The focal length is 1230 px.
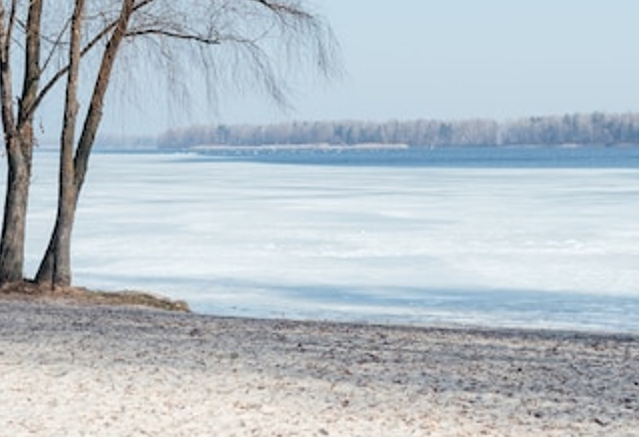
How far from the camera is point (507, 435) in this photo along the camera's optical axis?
7152 mm

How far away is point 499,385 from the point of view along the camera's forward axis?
28.5 ft

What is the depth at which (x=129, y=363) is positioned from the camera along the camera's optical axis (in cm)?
958

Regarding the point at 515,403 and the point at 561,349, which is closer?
the point at 515,403

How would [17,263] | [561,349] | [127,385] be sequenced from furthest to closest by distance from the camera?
[17,263] > [561,349] > [127,385]

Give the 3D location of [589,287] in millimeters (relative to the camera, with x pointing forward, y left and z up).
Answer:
(18323, -4063, -1043)

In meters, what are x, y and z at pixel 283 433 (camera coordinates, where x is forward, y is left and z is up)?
(7.23, 0.20, -1.24)

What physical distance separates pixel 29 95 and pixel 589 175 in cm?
5657

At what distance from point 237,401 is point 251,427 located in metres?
0.75

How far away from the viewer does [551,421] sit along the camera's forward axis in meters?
7.52

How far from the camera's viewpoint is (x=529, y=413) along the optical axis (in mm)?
7751

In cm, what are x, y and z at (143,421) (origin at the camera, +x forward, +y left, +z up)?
(755, 105, -122)

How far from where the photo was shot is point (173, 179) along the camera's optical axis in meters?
60.7

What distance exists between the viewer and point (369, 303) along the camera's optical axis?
56.1 ft

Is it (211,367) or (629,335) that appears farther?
(629,335)

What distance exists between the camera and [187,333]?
1162 cm

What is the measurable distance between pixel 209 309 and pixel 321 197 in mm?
26704

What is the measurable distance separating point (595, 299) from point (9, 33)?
866 cm

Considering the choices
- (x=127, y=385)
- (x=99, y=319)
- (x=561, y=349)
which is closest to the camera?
(x=127, y=385)

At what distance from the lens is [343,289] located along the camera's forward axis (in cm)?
1847

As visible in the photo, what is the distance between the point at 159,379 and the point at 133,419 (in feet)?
4.31

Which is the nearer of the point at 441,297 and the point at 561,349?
the point at 561,349

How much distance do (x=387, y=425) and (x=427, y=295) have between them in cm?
1051
